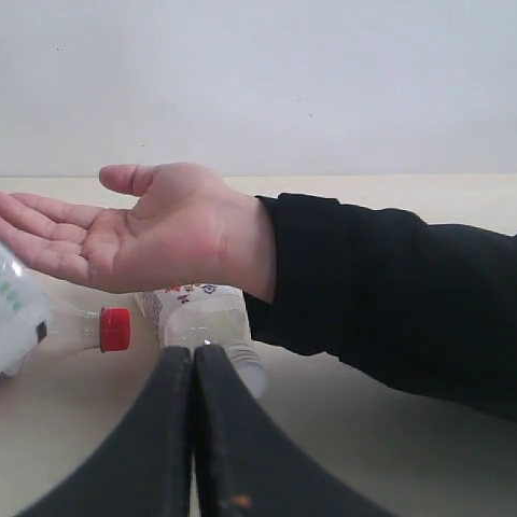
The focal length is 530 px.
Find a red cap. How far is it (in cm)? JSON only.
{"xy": [113, 330], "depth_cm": 36.1}
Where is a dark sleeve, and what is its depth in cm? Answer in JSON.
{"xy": [381, 291], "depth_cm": 25.3}
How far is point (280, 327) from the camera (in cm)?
26.9
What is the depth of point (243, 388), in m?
0.10
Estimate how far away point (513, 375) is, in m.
0.24
